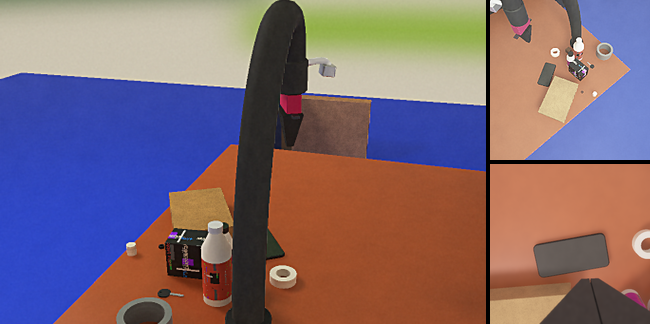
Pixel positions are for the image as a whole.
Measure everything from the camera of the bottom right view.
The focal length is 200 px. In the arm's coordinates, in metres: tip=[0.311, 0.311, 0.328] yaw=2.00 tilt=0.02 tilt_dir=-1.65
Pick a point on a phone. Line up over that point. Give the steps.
Phone: pixel (571, 255)
Where the gripper would land: (582, 226)
Offset right in the image ≈ -0.025 m
Offset up in the image ≈ -0.059 m
Image right, in the arm's axes = (cos(yaw), sin(yaw)) = (cos(2.00), sin(2.00)) = (-0.416, 0.909)
Image up, in the arm's axes = (-sin(yaw), cos(yaw)) = (-0.909, -0.416)
Move = offset right × image right + offset up × image up = -0.025 × (-0.416, 0.909) + (-0.059) × (-0.909, -0.416) = (0.064, 0.002) m
Target = tip + move = (0.311, 0.311) + (0.064, 0.002) = (0.375, 0.313) m
Distance to move = √(0.064² + 0.002²) = 0.064 m
Already lined up (within 0.02 m)? 0.064 ≥ 0.02, so no
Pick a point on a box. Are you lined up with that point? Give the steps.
Box: pixel (505, 319)
Where the gripper would land: (582, 226)
Offset right in the image ≈ -0.159 m
Offset up in the image ≈ -0.175 m
Image right, in the arm's axes = (cos(yaw), sin(yaw)) = (cos(2.00), sin(2.00)) = (-0.416, 0.909)
Image up, in the arm's axes = (-sin(yaw), cos(yaw)) = (-0.909, -0.416)
Move = offset right × image right + offset up × image up = -0.159 × (-0.416, 0.909) + (-0.175) × (-0.909, -0.416) = (0.225, -0.072) m
Target = tip + move = (0.311, 0.311) + (0.225, -0.072) = (0.536, 0.239) m
Distance to move = √(0.225² + (-0.072)²) = 0.236 m
Lined up (within 0.02 m)? 0.236 ≥ 0.02, so no
